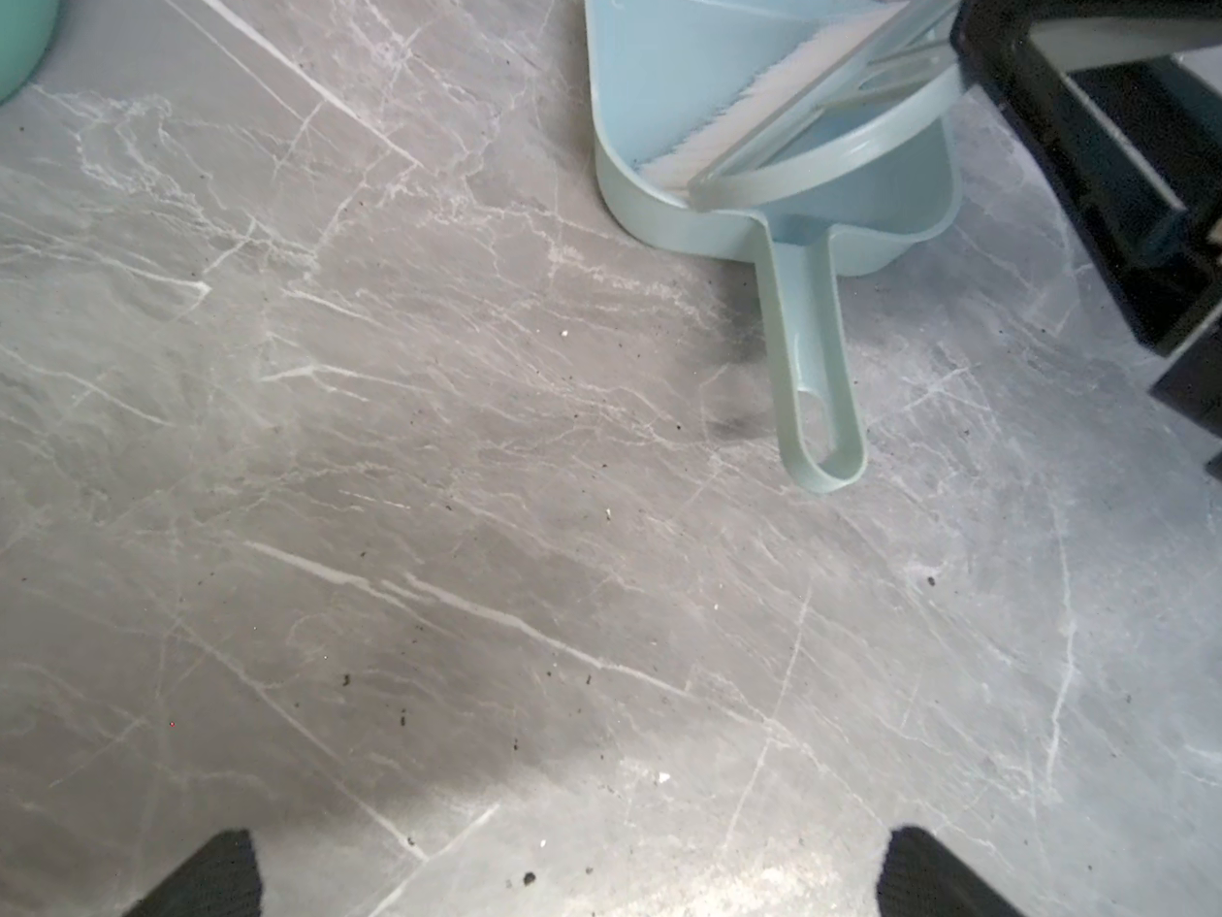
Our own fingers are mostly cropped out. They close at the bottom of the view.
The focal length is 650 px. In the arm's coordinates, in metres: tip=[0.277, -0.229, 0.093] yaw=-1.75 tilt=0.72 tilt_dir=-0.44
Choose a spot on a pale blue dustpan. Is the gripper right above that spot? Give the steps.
Pale blue dustpan: pixel (689, 24)
Where the gripper would land: (496, 775)
Error right in the picture ~ 0.061 m
Error up in the picture ~ 0.229 m
Picture right, in the arm's axes = (cos(yaw), sin(yaw)) = (cos(-1.75), sin(-1.75)) = (-0.178, -0.984)
Picture up, in the arm's axes = (-sin(yaw), cos(yaw)) = (0.984, -0.178)
Move = error right * picture right + error up * picture up = 0.061 * (-0.178, -0.984) + 0.229 * (0.984, -0.178) = (0.214, -0.101) m
Target = tip + move = (0.277, -0.229) + (0.214, -0.101) = (0.491, -0.330) m
Length of the move = sqrt(0.214**2 + (-0.101)**2) = 0.237 m
Lined up (within 0.02 m)? 0.237 >= 0.02, so no
